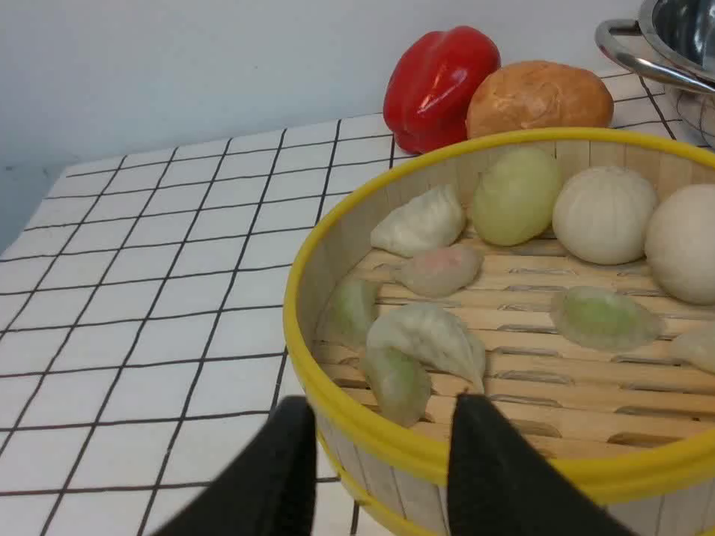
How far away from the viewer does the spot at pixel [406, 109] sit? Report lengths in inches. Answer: 18.6 in.
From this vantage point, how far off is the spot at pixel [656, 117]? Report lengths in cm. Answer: 47.3 cm.
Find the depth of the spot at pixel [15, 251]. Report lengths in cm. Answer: 48.8 cm.
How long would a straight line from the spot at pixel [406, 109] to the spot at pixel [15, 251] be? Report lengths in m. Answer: 0.295 m.
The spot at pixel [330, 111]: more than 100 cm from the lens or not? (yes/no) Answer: No.
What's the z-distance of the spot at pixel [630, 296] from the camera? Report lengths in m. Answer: 0.323 m.
